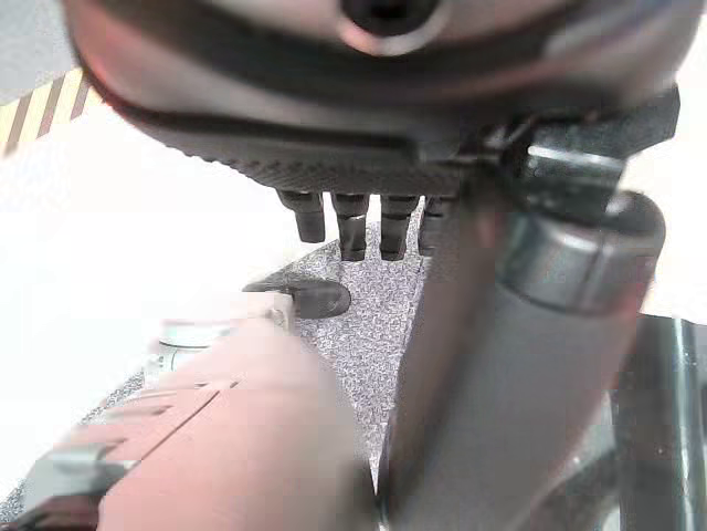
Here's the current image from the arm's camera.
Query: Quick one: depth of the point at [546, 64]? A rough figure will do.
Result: 2 inches.
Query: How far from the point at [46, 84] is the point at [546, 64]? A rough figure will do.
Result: About 34 inches, straight-line.
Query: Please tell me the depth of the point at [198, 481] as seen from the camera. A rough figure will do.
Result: I'd estimate 4 inches.
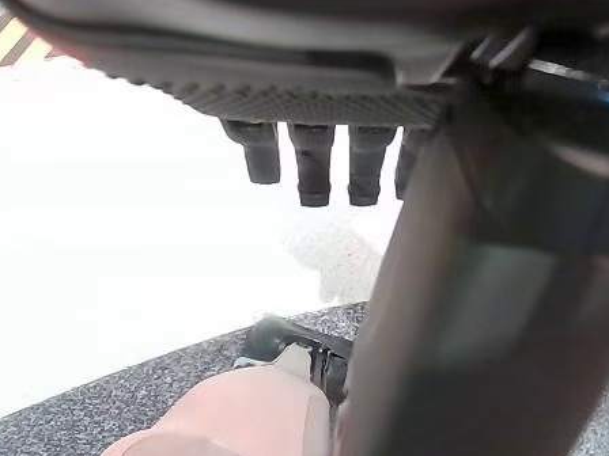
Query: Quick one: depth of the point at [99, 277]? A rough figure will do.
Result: 20 inches.
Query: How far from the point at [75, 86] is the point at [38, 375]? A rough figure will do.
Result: About 14 inches, straight-line.
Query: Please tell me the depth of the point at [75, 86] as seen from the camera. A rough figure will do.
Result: I'd estimate 22 inches.
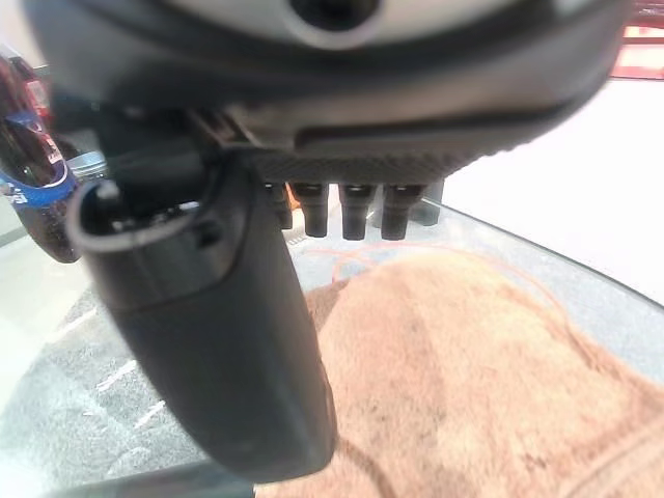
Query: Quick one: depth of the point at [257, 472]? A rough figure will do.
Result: 3 inches.
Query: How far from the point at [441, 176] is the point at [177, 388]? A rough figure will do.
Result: About 3 inches, straight-line.
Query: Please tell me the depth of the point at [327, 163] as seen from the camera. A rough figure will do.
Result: I'd estimate 3 inches.
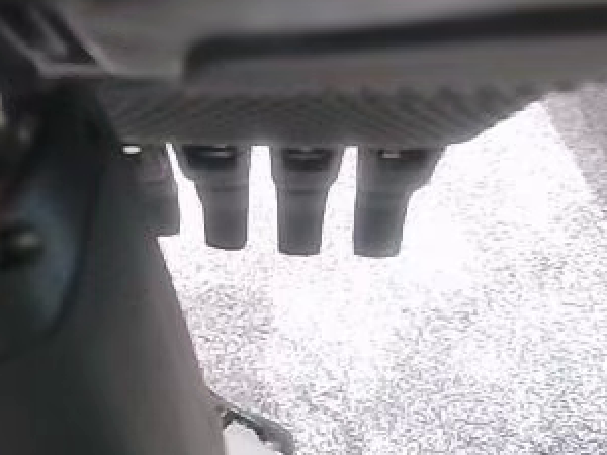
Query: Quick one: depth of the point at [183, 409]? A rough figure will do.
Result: 3 inches.
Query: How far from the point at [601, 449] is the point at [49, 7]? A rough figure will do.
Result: About 28 inches, straight-line.
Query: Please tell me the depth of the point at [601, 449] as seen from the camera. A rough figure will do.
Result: I'd estimate 25 inches.
